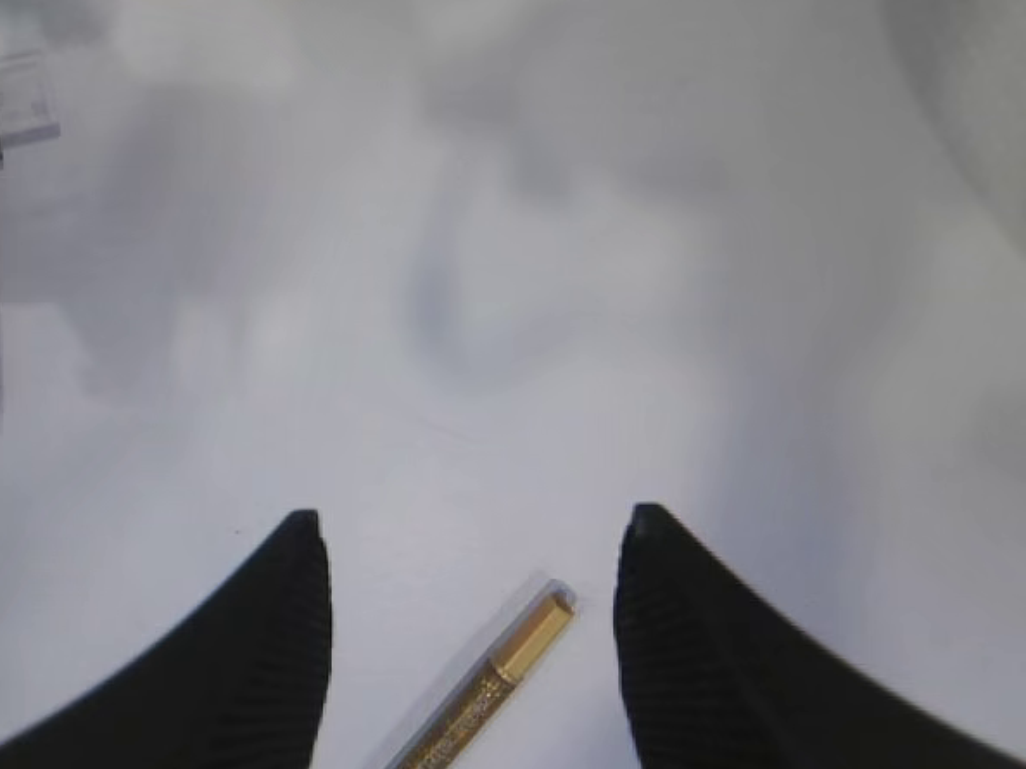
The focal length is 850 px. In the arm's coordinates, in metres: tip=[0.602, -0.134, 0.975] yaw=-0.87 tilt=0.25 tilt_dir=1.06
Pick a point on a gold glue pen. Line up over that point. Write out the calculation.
Gold glue pen: pixel (484, 704)
Going straight down, the gripper lands at: (504, 326)
Gap right in the image ≈ -0.006 m
Gap up in the image ≈ -0.133 m
Image right, in the arm's axes = (cos(yaw), sin(yaw)) = (cos(-0.87), sin(-0.87)) = (0.645, -0.764)
Image up, in the arm's axes = (-sin(yaw), cos(yaw)) = (0.764, 0.645)
Move = gap right × image right + gap up × image up = -0.006 × (0.645, -0.764) + (-0.133) × (0.764, 0.645) = (-0.105, -0.081) m
Target = tip + move = (0.602, -0.134) + (-0.105, -0.081) = (0.497, -0.215) m
Length of the move = √((-0.105)² + (-0.081)²) = 0.133 m
Lined up before the move (within 0.02 m)? 0.133 ≥ 0.02, so no
